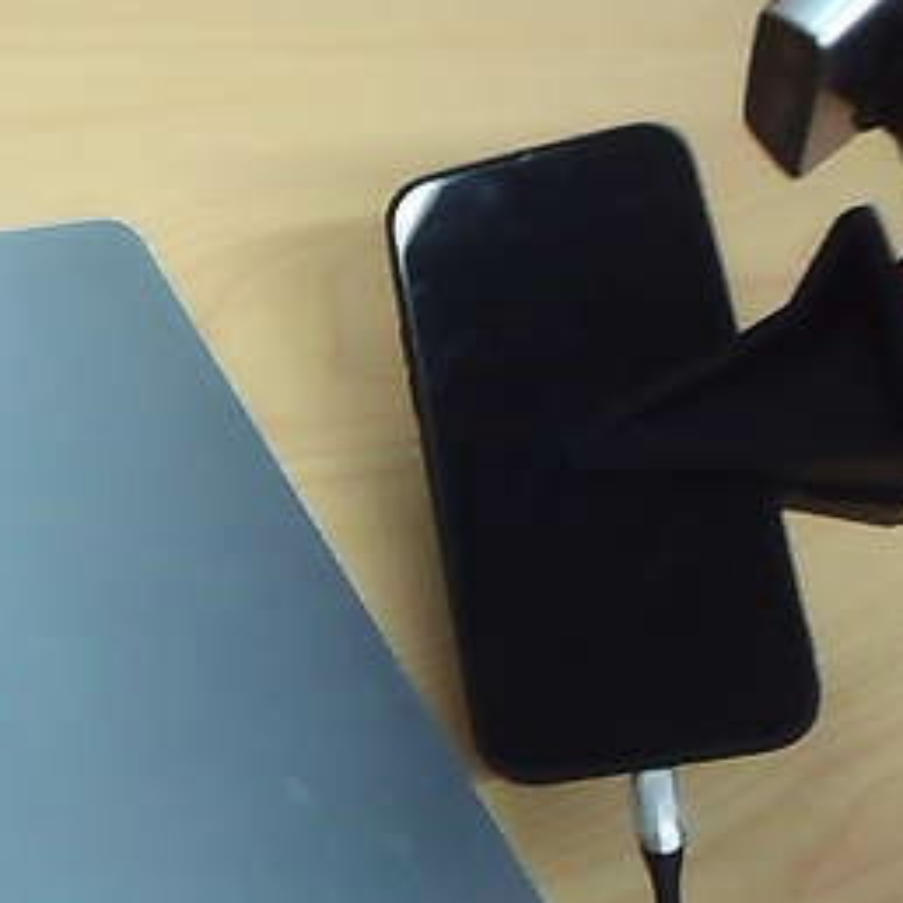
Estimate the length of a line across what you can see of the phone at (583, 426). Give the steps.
True span ≈ 15.9 cm
Edge pixels: (521, 150), (659, 765)
Span in pixels = sqrt((659 - 521)^2 + (765 - 150)^2) = 630 px
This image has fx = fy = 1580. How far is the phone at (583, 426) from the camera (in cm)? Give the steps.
Depth = focal length * true span / span in pixels = 1580 * 15.9 / 630 = 39.9 cm
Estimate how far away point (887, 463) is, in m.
0.354
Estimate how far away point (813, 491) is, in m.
0.377
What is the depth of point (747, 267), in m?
0.610
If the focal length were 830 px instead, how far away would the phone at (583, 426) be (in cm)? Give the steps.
Depth = focal length * true span / span in pixels = 830 * 15.9 / 630 = 20.9 cm
